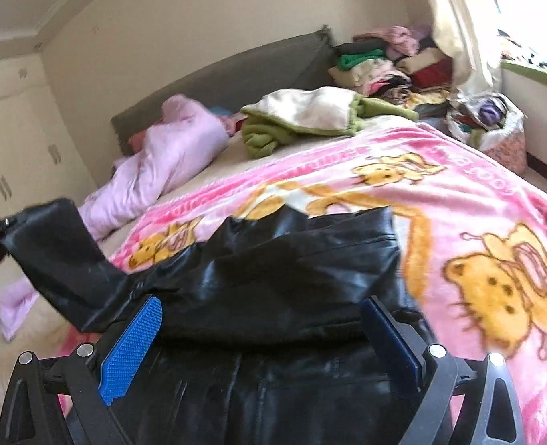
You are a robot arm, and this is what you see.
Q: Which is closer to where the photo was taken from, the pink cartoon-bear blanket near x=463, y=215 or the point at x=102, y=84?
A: The pink cartoon-bear blanket near x=463, y=215, it seems.
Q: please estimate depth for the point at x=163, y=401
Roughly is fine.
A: 21 centimeters from the camera.
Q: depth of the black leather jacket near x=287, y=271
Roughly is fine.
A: The depth is 31 centimeters.
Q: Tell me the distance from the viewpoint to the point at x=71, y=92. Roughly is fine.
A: Around 178 centimeters.
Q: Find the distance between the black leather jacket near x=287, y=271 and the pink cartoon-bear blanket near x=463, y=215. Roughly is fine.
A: They're about 30 centimeters apart.
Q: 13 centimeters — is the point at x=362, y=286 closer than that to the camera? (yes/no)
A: no
